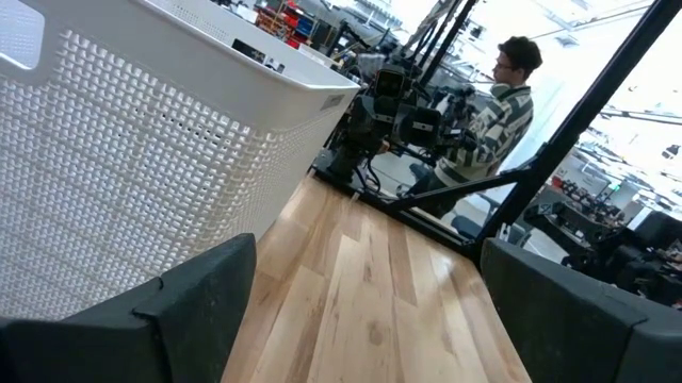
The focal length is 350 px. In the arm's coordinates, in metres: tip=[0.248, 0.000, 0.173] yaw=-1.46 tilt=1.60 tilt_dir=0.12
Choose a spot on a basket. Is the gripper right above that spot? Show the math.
Basket: at (164, 134)
Going straight down, the gripper lands: below the picture
Offset right in the picture: about -0.094 m
Offset up in the picture: about 0.055 m
Picture right, in the arm's axes = (cos(yaw), sin(yaw)) = (cos(-1.46), sin(-1.46)) = (0.111, -0.994)
Picture up, in the arm's axes = (-sin(yaw), cos(yaw)) = (0.994, 0.111)
Move = offset right * picture right + offset up * picture up = -0.094 * (0.111, -0.994) + 0.055 * (0.994, 0.111) = (0.044, 0.100) m
Target = tip + move = (0.248, 0.000) + (0.044, 0.100) = (0.292, 0.100) m
Length of the move = sqrt(0.044^2 + 0.100^2) = 0.109 m
Lined up (within 0.02 m)? 0.109 >= 0.02, so no
